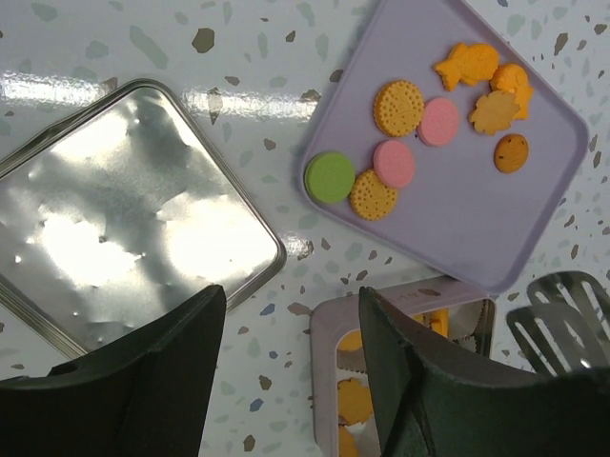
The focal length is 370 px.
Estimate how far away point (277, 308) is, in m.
0.348
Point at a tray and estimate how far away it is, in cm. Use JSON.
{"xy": [471, 219], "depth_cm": 40.0}
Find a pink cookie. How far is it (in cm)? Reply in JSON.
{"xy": [393, 157], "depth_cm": 33.2}
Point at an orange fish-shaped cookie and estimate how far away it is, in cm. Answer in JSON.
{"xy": [471, 64], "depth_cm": 33.6}
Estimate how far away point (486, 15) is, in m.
0.347
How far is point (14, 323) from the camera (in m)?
0.273
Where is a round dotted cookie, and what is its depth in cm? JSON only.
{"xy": [398, 102], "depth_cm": 32.3}
